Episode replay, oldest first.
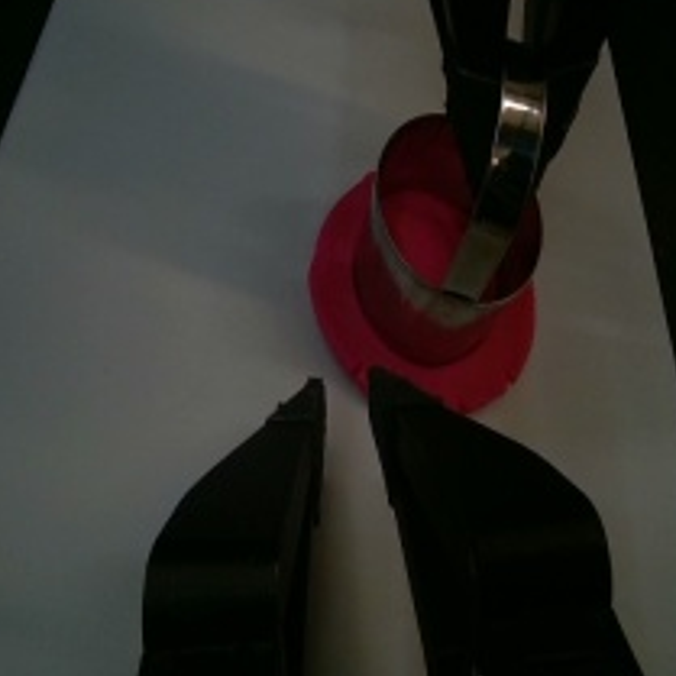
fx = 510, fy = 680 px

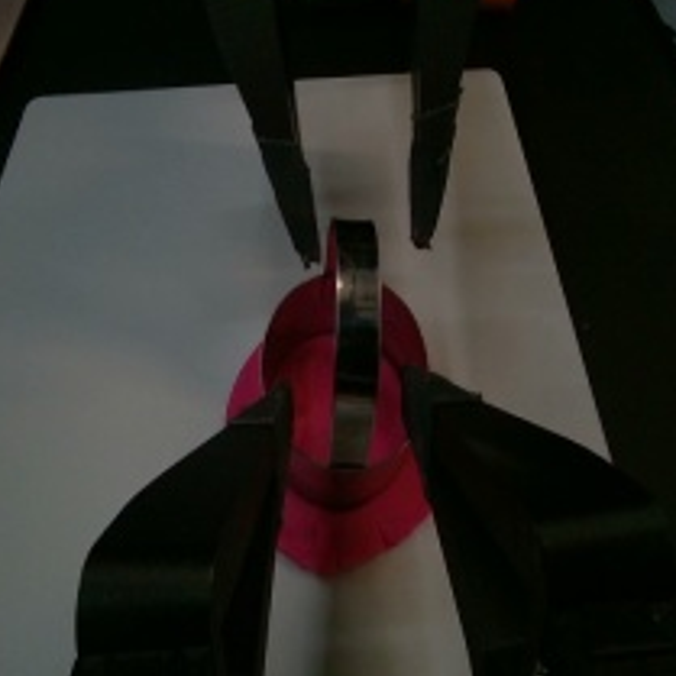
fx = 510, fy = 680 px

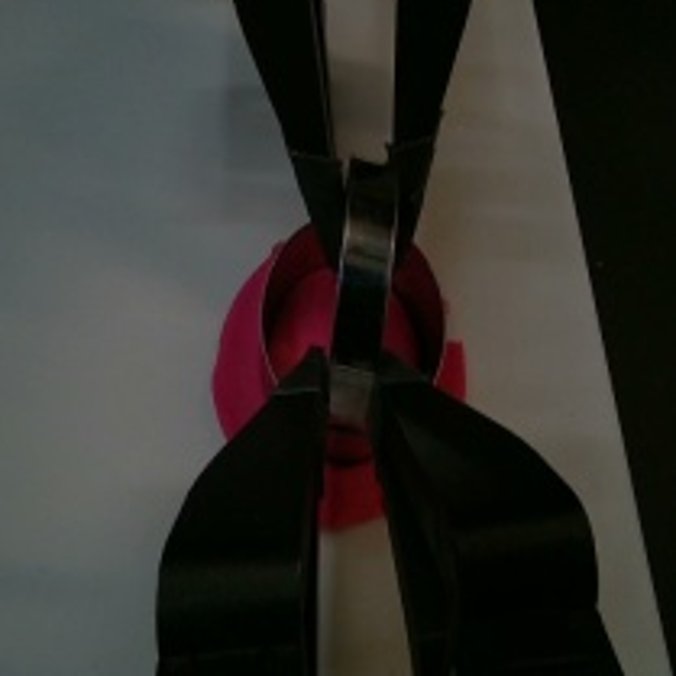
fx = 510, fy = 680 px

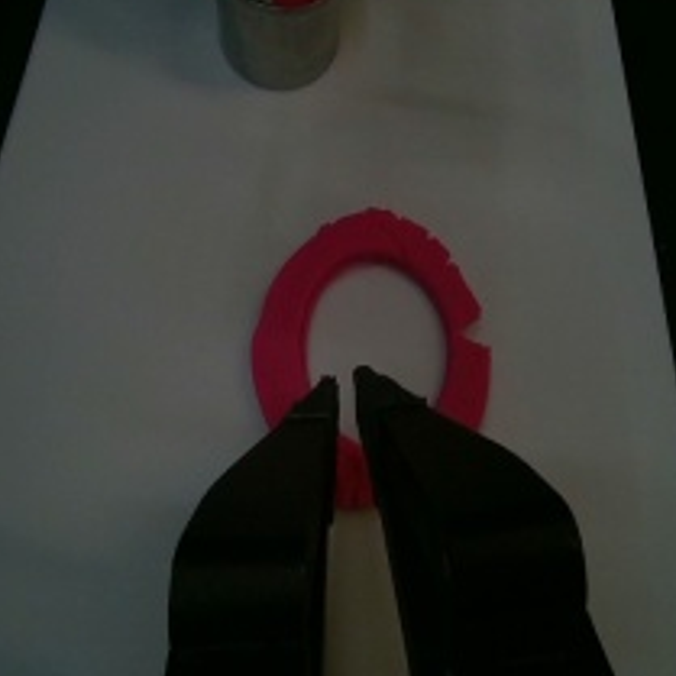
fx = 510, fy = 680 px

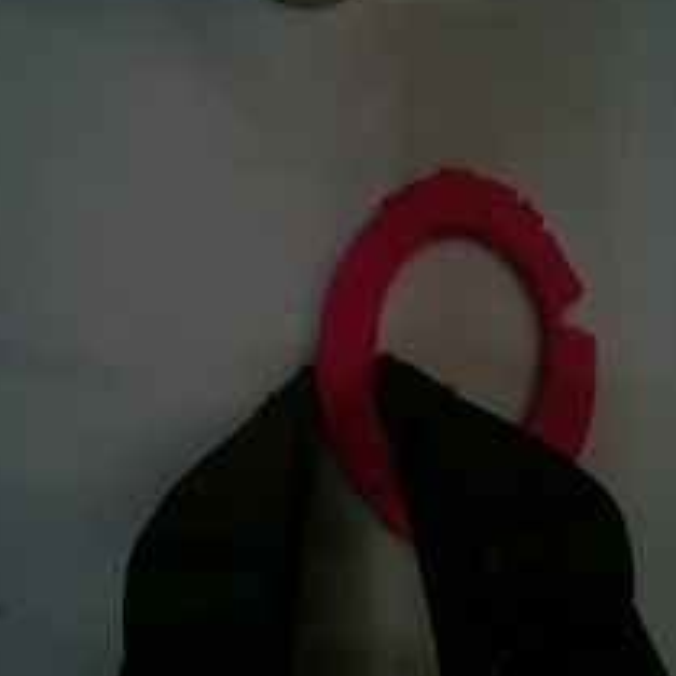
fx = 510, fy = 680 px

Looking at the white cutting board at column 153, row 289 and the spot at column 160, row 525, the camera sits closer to the spot at column 160, row 525.
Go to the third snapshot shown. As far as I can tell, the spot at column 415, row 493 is 9.4cm from the camera.
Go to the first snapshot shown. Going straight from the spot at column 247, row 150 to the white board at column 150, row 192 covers 4.0cm.
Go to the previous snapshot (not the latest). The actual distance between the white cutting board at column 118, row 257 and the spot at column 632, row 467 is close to 19.7cm.
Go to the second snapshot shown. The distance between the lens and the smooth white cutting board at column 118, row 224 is 23.4cm.
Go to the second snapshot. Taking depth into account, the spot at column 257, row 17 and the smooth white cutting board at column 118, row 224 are 12.1cm apart.
